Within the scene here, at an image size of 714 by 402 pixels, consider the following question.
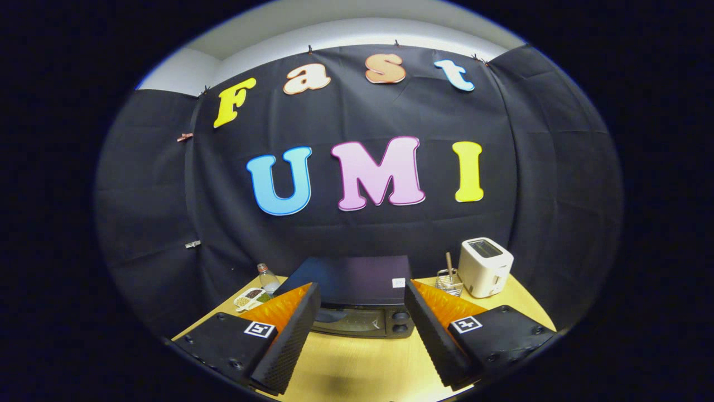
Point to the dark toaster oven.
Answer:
(351, 321)

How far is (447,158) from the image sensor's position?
2.463 ft

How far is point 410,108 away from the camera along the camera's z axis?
71.7 centimetres

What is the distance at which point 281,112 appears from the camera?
74.0 centimetres

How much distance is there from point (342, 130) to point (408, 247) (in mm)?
686

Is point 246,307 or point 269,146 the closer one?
point 246,307

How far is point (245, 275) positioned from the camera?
34.81 inches

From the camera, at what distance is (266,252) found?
87.5 centimetres

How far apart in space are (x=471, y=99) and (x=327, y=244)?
1.167 meters

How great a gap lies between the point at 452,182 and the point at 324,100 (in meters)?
0.756

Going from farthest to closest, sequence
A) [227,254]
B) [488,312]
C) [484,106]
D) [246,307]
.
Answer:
1. [227,254]
2. [484,106]
3. [246,307]
4. [488,312]

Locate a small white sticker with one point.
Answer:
(399,282)

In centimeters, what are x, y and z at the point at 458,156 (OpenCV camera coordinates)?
(45.2, -28.2, 74.5)

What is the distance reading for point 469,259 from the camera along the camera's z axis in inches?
19.29

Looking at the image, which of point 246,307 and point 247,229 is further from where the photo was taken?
point 247,229

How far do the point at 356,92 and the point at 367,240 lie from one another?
0.808m

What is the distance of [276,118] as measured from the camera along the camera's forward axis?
0.746 meters

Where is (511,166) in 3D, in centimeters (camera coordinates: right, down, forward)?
(83.0, -26.9, 73.4)

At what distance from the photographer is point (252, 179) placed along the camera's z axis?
808mm
